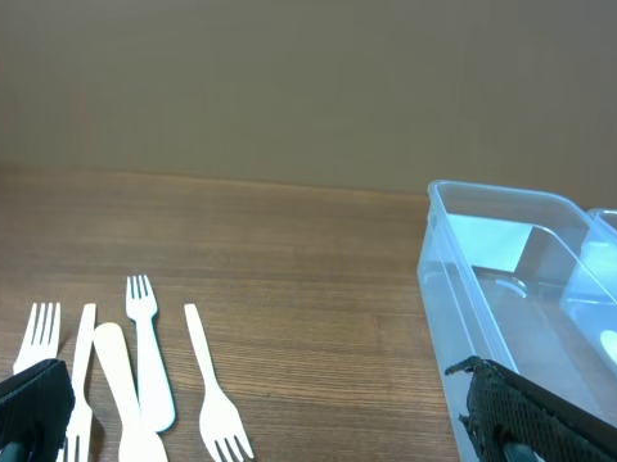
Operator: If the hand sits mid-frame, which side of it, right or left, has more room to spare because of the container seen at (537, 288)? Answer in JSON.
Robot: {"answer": "left"}
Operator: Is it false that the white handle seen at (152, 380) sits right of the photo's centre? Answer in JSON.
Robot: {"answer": "yes"}
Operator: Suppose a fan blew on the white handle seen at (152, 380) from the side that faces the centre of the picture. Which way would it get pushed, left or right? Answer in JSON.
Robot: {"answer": "left"}
